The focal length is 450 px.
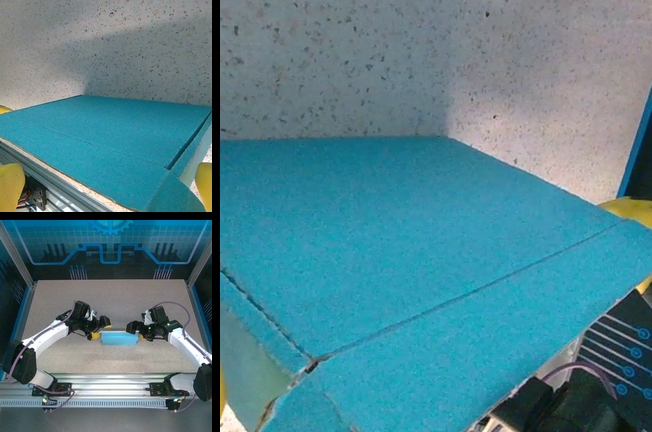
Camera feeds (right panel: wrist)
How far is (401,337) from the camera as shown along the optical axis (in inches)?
4.14

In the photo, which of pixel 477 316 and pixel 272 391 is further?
pixel 477 316

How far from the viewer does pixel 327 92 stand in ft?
0.727

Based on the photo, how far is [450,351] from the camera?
10.5 cm

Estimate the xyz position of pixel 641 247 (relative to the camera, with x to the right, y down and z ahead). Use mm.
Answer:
(94, 14, 204)

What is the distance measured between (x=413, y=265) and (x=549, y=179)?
33.9cm

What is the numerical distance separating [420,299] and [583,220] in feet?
0.407

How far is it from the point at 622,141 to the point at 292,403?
57.4 centimetres

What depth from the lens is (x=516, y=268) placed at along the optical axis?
0.501ft

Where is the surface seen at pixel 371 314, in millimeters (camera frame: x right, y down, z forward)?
(-16, 24, 110)

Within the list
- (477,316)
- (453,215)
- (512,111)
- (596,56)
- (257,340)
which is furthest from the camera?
(596,56)

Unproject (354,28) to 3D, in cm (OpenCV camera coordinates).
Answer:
(-4.0, -9.2, 22.0)

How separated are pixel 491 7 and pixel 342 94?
0.417 ft

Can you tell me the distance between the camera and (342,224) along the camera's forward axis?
0.488ft

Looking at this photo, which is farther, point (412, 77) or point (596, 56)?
point (596, 56)

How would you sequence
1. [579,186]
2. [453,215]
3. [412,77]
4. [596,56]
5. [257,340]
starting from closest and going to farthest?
[257,340], [453,215], [412,77], [596,56], [579,186]

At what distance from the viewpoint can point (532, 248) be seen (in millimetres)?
172

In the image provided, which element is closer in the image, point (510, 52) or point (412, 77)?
point (412, 77)

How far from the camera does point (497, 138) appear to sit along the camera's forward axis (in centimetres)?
35.1

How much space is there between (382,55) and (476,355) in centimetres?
18.1

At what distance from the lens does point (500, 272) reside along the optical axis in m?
0.147

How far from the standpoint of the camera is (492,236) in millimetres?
171

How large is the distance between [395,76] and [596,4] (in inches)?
9.70
